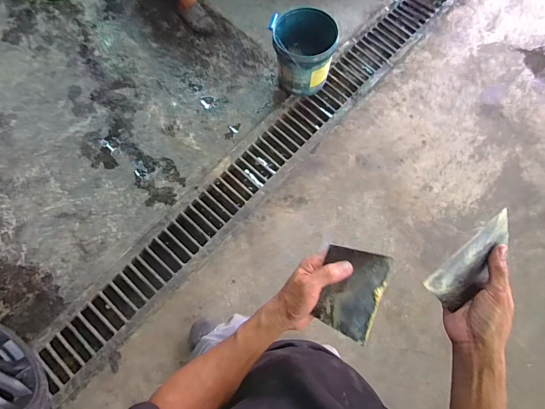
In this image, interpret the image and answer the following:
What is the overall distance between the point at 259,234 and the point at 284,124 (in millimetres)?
620

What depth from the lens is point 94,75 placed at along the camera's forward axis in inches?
72.34

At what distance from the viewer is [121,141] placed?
1.716m

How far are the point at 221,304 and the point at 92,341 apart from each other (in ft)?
1.867

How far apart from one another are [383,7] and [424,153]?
1.008 meters

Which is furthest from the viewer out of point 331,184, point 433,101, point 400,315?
point 433,101

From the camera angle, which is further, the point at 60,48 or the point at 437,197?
the point at 60,48

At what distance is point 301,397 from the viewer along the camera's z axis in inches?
15.77

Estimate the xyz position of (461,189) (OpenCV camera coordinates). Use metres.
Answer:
(0.947, -0.076, 1.682)

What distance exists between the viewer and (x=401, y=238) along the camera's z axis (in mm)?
1623

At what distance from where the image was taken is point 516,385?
133.9 cm

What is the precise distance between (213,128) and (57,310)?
1.106 m

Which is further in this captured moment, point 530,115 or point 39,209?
point 530,115

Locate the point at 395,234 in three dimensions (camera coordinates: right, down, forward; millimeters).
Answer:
(594, 147, 1627)

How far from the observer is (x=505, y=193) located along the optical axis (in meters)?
1.685

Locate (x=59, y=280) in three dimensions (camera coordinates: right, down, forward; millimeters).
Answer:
(-951, 339, 1497)

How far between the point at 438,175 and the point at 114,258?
1.620m

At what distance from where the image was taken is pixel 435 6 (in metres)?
2.105

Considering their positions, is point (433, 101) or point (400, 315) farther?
point (433, 101)

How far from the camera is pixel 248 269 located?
152.1cm

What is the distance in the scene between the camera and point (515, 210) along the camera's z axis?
66.16 inches

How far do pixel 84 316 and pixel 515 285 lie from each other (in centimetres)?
196.2

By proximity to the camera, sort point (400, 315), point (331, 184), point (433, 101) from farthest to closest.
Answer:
point (433, 101)
point (331, 184)
point (400, 315)
